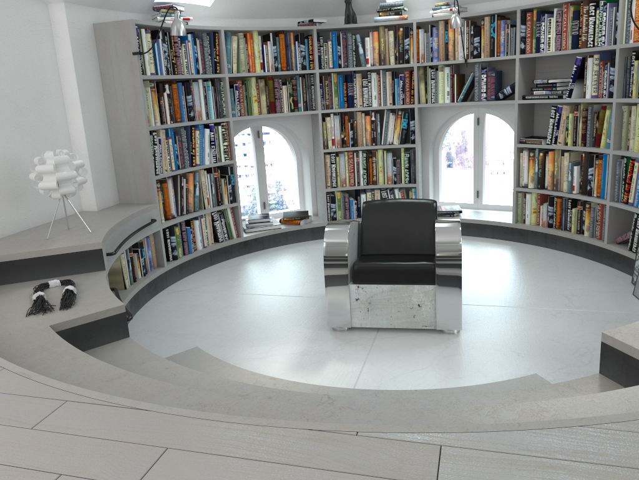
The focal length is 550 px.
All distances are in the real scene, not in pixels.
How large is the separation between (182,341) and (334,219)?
2.50 m

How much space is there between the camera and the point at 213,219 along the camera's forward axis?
498 centimetres

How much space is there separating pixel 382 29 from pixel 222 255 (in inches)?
102

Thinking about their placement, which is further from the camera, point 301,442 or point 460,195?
point 460,195

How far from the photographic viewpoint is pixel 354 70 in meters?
5.47

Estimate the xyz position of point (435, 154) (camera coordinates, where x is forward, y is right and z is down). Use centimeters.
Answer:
(584, 122, -73)

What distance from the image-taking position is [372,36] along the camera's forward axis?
526cm

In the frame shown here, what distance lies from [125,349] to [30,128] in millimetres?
1932

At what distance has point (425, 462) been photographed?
3.89ft

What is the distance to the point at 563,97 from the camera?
4.50m

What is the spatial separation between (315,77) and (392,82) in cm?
75

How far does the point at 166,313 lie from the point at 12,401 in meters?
2.42

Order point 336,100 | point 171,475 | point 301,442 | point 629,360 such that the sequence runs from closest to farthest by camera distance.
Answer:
point 171,475, point 301,442, point 629,360, point 336,100

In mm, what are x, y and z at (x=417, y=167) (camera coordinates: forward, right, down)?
(5443, 961, -552)

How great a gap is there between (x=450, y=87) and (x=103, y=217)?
10.8 feet

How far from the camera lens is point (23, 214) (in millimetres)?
3660

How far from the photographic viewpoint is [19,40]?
3.62 m

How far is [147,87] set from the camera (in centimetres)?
423

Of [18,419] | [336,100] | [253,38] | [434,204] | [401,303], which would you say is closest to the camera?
[18,419]

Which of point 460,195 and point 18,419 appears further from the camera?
point 460,195

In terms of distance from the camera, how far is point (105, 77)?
165 inches

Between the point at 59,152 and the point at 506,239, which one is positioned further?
the point at 506,239

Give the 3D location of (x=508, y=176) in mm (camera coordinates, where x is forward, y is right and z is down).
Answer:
(28263, 9677, -2388)
